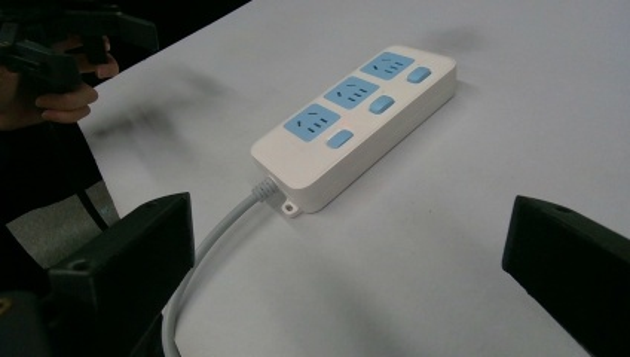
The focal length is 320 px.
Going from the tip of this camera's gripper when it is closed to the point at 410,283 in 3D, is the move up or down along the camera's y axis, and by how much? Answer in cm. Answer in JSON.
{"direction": "down", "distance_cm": 4.8}

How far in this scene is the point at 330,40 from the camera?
1.277ft

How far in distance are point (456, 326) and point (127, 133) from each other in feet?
1.282

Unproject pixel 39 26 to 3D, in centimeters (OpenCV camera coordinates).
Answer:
(-23.7, -13.2, 27.7)

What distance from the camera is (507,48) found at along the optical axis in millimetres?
285

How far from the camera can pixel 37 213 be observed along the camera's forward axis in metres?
1.616

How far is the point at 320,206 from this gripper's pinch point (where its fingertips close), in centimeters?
10.8

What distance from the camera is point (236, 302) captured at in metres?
0.196

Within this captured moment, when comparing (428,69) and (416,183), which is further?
(428,69)

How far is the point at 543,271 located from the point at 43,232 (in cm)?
195.5

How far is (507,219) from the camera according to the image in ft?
0.601

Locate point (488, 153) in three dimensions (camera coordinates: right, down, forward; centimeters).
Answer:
(11.8, -1.7, 21.7)

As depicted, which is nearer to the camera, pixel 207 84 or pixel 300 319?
pixel 300 319

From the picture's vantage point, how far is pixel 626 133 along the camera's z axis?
0.650 feet

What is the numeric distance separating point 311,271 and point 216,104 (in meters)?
0.244

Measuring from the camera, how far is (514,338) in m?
0.146

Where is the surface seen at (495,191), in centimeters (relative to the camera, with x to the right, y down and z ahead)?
(11.2, 0.7, 19.7)

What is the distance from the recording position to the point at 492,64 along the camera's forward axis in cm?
27.6

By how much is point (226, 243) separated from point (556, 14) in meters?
0.356

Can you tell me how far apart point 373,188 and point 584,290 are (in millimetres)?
158

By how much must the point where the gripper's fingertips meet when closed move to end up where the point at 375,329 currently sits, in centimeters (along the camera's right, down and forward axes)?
(2.3, 6.9, 5.3)

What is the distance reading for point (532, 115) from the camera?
8.97 inches

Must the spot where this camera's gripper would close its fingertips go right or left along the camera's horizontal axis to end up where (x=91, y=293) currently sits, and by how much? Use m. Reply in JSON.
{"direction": "left", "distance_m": 0.047}

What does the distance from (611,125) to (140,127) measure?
435 millimetres

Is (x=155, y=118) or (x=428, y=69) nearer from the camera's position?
(x=428, y=69)

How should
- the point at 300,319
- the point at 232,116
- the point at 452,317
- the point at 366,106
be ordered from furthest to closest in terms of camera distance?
the point at 232,116 > the point at 366,106 > the point at 300,319 > the point at 452,317

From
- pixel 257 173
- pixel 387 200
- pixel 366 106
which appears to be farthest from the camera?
pixel 257 173
